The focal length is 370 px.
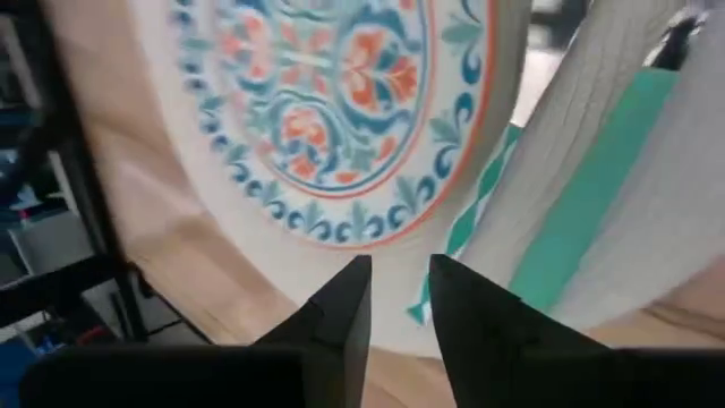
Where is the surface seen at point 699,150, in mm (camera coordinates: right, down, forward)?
(105, -18, 114)

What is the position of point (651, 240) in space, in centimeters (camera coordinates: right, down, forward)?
(10.3, 1.2, 13.0)

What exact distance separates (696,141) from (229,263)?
0.338 meters

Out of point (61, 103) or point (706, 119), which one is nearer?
point (706, 119)

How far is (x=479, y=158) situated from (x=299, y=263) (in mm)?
166

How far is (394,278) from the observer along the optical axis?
0.215 metres

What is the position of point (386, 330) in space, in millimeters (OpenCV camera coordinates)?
(15, 80, 238)

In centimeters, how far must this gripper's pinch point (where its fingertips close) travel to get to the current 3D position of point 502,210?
7.3

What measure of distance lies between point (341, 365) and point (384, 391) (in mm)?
246

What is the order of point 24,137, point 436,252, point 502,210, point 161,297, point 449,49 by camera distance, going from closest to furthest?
point 449,49 → point 502,210 → point 436,252 → point 24,137 → point 161,297

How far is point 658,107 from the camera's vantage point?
114 mm

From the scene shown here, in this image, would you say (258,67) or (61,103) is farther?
(61,103)

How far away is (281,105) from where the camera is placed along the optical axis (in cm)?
21.3

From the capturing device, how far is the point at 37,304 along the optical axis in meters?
0.486

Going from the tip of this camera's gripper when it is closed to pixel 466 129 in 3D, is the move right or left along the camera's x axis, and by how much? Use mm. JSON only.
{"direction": "right", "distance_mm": 29}

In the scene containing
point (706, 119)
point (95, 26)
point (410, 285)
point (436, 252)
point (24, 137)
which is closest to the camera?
point (706, 119)

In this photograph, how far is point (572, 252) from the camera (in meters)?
0.145

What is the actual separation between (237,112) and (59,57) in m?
0.335

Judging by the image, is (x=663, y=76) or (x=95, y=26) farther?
(x=95, y=26)

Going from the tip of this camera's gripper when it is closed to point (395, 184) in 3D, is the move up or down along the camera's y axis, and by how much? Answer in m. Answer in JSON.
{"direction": "up", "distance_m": 0.029}

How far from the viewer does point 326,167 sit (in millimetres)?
207

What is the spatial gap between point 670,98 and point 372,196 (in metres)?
0.123

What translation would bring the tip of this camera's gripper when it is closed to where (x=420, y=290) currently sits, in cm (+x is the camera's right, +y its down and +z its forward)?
(2.1, 2.9, 9.7)

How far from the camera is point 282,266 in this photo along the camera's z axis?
286 millimetres

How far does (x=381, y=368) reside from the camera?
262 mm

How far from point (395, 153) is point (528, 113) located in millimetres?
60

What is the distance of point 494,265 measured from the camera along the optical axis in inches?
6.79
